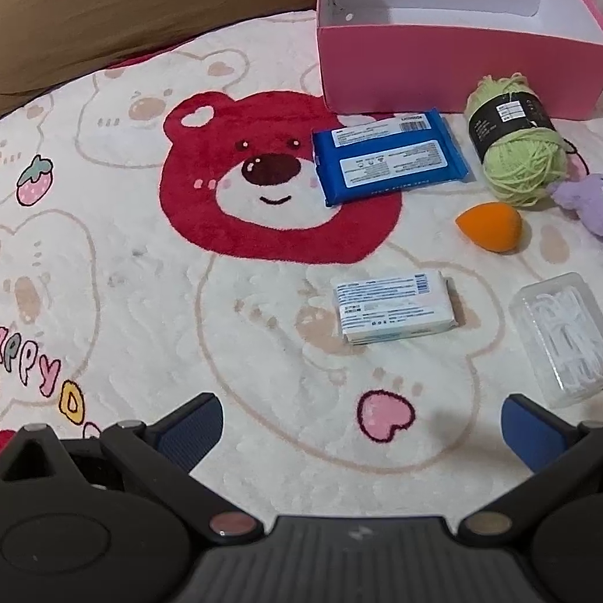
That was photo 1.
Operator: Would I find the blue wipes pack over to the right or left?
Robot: right
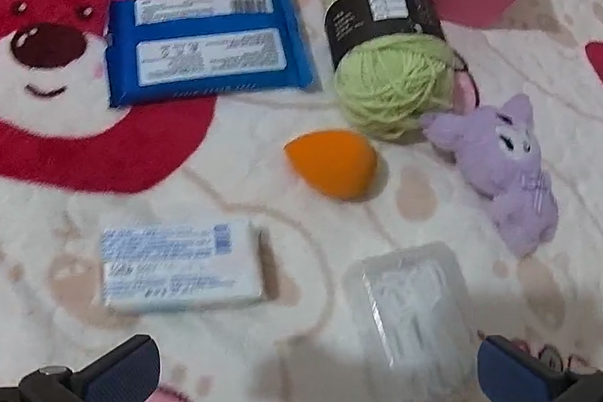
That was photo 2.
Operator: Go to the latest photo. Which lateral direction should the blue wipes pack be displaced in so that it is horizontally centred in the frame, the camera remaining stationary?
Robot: right
